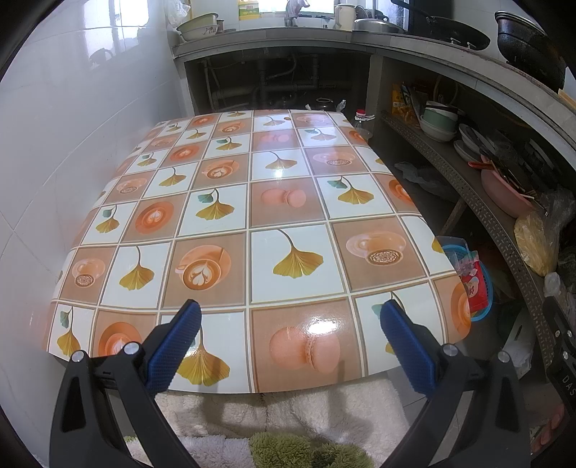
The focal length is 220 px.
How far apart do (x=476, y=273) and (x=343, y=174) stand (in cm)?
50.0

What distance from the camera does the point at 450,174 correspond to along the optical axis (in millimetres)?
574

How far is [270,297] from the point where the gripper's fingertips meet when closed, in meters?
0.075

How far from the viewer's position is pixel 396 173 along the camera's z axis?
109.3 centimetres

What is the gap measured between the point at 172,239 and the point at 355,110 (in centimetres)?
138.1

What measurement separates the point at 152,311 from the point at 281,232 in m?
0.170

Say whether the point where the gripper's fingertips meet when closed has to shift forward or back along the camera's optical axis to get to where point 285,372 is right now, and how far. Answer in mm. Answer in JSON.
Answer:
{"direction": "forward", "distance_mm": 30}

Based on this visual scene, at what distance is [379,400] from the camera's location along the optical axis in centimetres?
16.6

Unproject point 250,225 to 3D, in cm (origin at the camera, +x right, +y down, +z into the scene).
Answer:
(-4.5, -2.1, 26.4)

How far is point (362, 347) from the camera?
0.170m

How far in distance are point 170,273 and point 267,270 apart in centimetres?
11.2

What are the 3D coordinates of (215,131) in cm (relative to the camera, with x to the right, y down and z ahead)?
(-17.3, -26.8, 46.5)

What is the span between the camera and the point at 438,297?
188 millimetres

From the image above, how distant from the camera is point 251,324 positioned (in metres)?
0.186

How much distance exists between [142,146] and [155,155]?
0.374 feet

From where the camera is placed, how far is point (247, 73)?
1173 millimetres

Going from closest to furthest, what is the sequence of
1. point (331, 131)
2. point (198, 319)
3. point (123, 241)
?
point (198, 319), point (123, 241), point (331, 131)

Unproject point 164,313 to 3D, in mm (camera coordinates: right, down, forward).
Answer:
(-125, 72, 193)

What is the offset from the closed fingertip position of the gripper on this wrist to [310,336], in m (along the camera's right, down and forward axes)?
(0.020, 0.045, 0.047)

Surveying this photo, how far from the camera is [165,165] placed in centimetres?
37.8

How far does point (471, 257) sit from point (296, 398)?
0.639 metres

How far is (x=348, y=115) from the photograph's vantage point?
3.691 feet

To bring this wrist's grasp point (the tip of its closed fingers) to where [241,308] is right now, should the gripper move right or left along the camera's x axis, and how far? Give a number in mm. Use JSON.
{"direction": "left", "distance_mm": 42}

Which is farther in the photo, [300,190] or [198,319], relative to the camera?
[300,190]

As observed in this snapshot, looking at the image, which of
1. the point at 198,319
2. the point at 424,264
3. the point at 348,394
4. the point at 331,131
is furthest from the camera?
the point at 331,131

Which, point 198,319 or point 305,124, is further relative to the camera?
point 305,124

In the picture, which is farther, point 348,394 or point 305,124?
point 305,124
